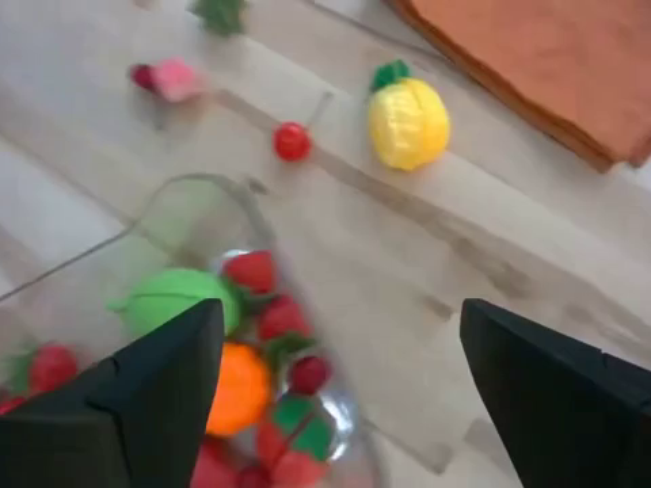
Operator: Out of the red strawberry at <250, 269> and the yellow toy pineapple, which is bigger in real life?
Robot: yellow toy pineapple
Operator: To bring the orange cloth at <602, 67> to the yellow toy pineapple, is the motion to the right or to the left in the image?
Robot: left
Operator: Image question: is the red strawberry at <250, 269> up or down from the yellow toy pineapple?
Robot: down
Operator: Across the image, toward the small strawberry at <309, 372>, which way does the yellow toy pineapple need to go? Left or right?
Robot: left
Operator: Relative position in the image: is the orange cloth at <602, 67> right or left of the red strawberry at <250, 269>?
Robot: right
